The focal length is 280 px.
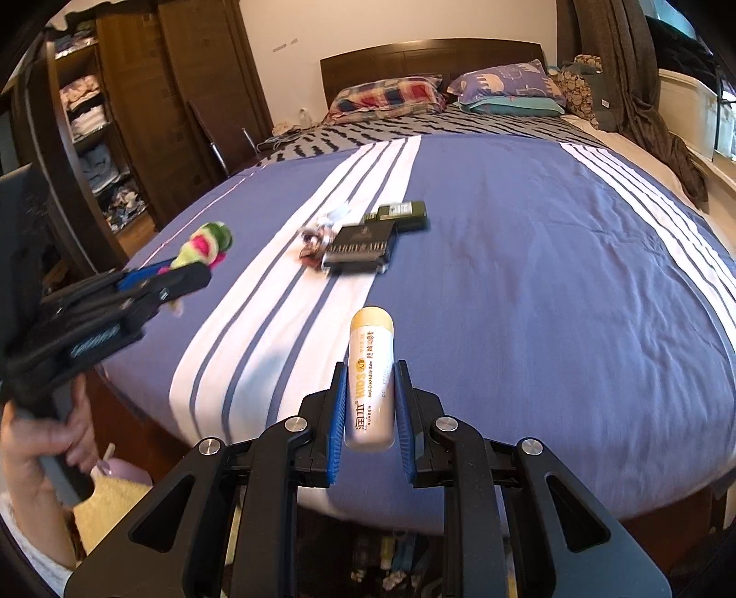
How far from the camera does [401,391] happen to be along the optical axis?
9.6 centimetres

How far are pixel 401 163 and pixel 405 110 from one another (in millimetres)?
935

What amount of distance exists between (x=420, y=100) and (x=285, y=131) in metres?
1.149

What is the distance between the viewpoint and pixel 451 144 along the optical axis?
662 millimetres

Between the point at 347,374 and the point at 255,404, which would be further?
the point at 255,404

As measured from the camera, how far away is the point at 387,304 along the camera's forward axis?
10.35 inches

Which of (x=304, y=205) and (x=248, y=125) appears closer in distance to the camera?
(x=304, y=205)

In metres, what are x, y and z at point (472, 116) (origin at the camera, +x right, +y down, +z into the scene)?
(0.490, -0.881, 1.059)

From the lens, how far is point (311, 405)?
89mm

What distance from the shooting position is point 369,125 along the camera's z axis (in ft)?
4.111

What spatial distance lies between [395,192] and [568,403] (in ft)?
1.379

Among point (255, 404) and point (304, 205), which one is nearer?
point (255, 404)

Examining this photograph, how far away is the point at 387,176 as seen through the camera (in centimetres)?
54.0

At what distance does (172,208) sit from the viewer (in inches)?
50.07

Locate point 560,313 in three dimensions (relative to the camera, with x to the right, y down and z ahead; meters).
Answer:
(0.169, 0.009, 0.209)

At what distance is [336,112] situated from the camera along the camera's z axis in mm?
1350

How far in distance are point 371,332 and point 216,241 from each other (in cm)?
13.2

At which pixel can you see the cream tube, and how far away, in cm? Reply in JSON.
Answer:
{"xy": [370, 382], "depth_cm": 10.7}
